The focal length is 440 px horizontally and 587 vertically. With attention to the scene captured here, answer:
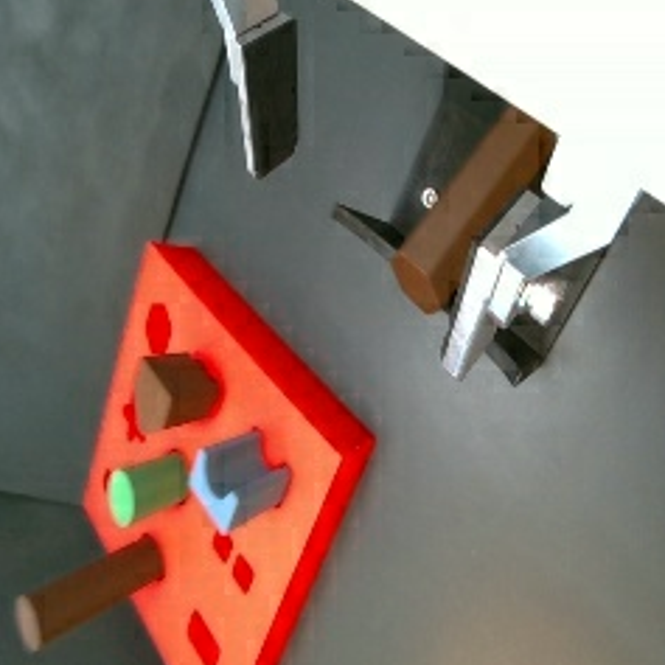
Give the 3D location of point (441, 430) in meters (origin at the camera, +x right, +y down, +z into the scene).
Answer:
(0.073, 0.049, 0.294)

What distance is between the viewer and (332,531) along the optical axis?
33.3 cm

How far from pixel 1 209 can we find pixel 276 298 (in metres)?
0.27

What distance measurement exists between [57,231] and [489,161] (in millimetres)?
394

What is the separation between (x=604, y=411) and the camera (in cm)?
24.4

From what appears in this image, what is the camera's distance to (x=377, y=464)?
0.32 metres

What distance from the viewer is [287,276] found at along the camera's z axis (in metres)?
0.36

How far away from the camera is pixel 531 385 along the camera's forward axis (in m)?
0.26

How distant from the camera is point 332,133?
13.16 inches

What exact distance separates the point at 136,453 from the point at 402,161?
0.30 meters

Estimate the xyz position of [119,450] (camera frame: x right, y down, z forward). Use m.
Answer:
(-0.201, 0.083, 0.411)

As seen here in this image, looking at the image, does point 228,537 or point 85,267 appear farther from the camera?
point 85,267

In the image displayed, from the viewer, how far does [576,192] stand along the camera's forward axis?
8.9cm

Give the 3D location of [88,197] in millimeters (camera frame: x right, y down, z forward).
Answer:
(-231, -96, 410)

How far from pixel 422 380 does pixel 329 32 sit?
8.24 inches

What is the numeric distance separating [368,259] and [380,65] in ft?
0.34

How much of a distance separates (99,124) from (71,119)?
0.02m

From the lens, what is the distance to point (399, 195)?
299mm

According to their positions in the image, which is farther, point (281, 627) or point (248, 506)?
point (281, 627)

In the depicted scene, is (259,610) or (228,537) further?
(228,537)

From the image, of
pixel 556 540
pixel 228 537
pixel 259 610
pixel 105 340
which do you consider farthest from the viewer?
pixel 105 340

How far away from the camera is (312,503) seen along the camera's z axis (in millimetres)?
292

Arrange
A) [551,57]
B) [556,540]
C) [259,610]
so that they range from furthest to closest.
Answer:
[259,610] → [556,540] → [551,57]
